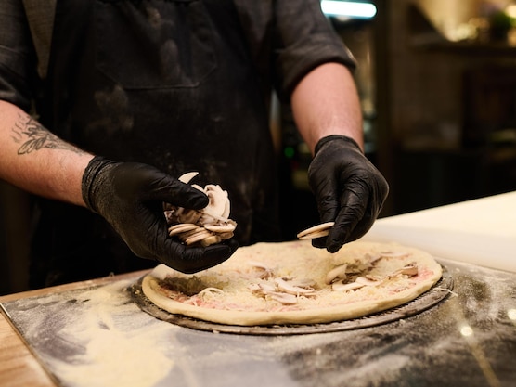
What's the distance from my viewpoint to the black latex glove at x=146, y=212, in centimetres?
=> 97.3 cm
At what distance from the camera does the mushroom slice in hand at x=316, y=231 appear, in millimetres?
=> 1032 mm
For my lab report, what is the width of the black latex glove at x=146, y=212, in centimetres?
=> 8.6 cm
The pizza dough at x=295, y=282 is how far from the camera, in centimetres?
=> 103.8 cm
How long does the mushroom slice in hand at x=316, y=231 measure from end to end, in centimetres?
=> 4.5 cm
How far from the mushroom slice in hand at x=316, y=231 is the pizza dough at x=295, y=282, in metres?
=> 0.064 m
